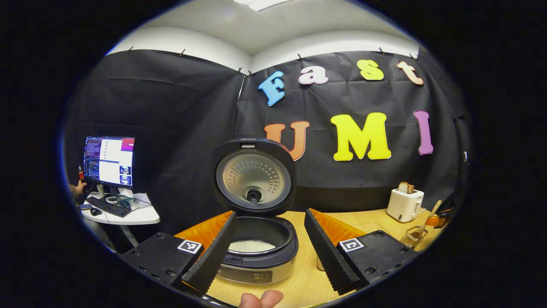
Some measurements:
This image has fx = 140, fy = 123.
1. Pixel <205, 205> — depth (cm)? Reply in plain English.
The estimated depth of pixel <205, 205> from the camera is 84.7 cm.
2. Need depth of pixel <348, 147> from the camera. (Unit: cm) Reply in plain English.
In camera coordinates, pixel <348, 147> has a depth of 62.8 cm.
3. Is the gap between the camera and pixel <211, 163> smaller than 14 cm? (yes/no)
no
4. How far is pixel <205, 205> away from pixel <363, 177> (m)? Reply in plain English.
The vector from pixel <205, 205> to pixel <363, 177> has a length of 1.037 m.
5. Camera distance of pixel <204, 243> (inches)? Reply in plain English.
The camera is separated from pixel <204, 243> by 2.7 in.
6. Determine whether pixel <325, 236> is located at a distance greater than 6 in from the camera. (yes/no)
no
